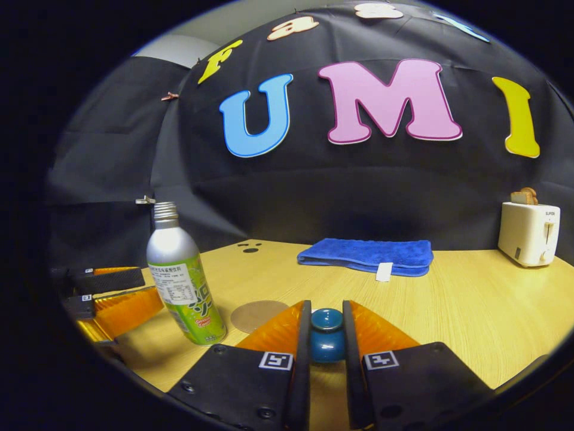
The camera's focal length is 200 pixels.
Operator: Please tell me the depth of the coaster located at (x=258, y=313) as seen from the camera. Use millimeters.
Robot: 253 mm
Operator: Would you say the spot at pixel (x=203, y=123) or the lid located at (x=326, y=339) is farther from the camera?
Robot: the spot at pixel (x=203, y=123)
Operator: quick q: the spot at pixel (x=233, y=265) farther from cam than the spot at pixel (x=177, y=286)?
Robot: yes
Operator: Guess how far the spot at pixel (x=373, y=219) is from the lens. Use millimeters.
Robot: 516 mm
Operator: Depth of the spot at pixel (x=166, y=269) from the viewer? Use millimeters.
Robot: 150 mm
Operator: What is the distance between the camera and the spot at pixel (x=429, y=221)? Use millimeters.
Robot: 419 mm
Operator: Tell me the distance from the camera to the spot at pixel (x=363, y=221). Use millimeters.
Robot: 538 mm
